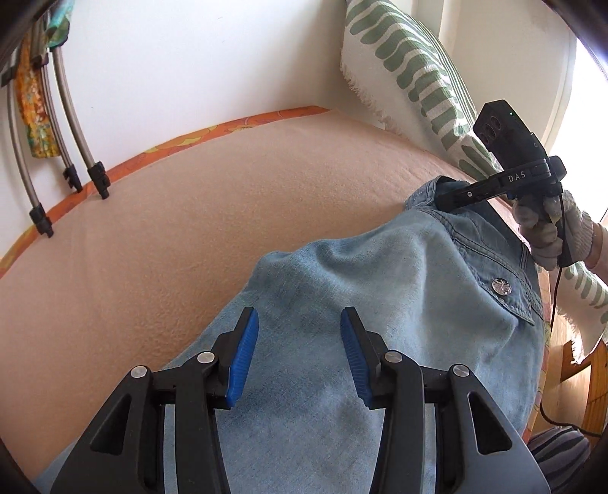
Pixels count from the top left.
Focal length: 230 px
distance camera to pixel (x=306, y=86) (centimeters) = 44
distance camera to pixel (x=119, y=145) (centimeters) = 26
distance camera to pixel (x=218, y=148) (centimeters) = 30
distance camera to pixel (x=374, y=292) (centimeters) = 14
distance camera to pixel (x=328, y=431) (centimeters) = 10
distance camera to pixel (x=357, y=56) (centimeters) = 34
